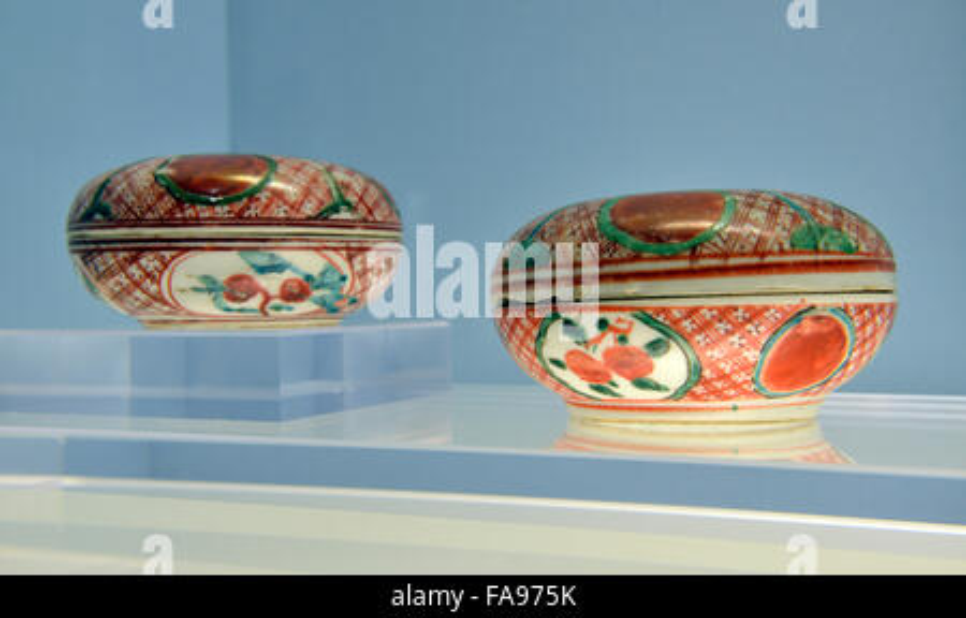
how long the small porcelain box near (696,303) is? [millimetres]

115 mm

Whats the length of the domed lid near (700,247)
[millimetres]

111 mm

